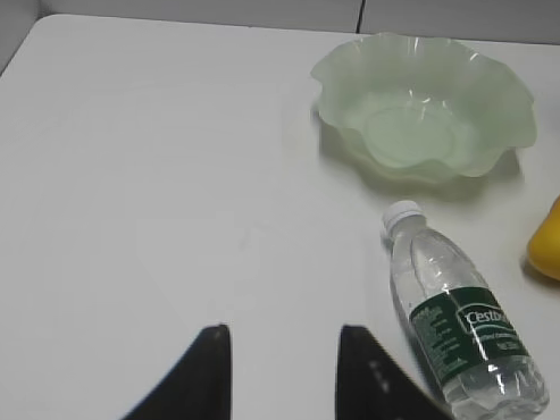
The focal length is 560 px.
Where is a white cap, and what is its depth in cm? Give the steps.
Pixel: (400, 209)
Opposite edges: (383, 222), (417, 204)
Size in the image = √((417 − 383)² + (222 − 204)²) = 38 px
Real size ≈ 3.1 cm
Depth = focal length × real size ÷ size in the image = 560 × 3.1 ÷ 38 = 45.7 cm
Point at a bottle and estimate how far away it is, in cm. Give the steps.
Pixel: (486, 372)
Opposite edges: (417, 334), (492, 296)
Size in the image = √((492 − 417)² + (334 − 296)²) = 84 px
Real size ≈ 5.6 cm
Depth = focal length × real size ÷ size in the image = 560 × 5.6 ÷ 84 = 37.3 cm
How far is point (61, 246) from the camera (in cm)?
44.4
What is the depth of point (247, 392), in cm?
37.1
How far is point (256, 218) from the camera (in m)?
0.476
